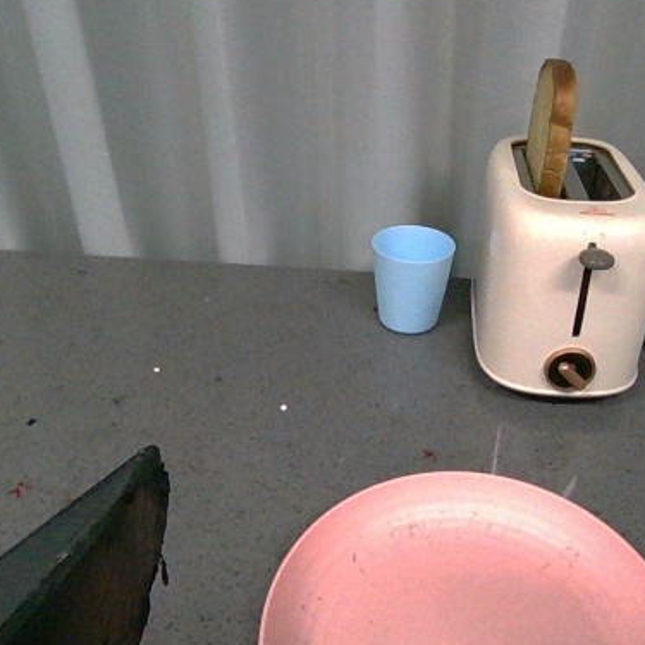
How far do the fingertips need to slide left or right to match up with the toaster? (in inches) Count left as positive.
-5.0

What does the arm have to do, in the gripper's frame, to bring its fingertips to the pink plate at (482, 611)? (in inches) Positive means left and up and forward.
(-1.9, -10.8, 7.3)

